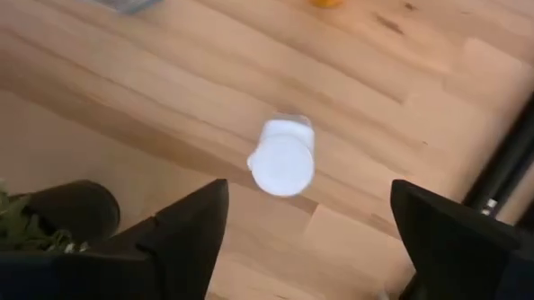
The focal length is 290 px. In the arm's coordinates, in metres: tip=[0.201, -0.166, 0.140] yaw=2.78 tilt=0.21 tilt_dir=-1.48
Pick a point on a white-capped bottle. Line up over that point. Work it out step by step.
White-capped bottle: at (283, 157)
Spot straight below the gripper: (312, 152)
Error right in the image ≈ -0.016 m
Error up in the image ≈ -0.003 m
Image right, in the arm's axes = (cos(yaw), sin(yaw)) = (cos(2.78), sin(2.78)) = (-0.935, 0.354)
Image up, in the arm's axes = (-sin(yaw), cos(yaw)) = (-0.354, -0.935)
Move = error right × image right + error up × image up = -0.016 × (-0.935, 0.354) + (-0.003) × (-0.354, -0.935) = (0.016, -0.003) m
Target = tip + move = (0.201, -0.166) + (0.016, -0.003) = (0.217, -0.169) m
Length of the move = √(0.016² + (-0.003)²) = 0.016 m
Lined up already (within 0.02 m)? 0.016 < 0.02, so yes
